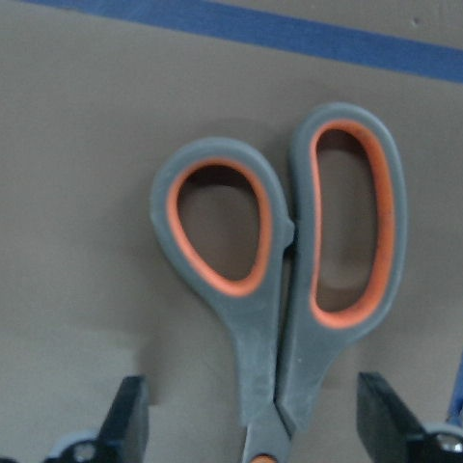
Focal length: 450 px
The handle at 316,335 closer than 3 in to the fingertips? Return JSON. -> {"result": true}
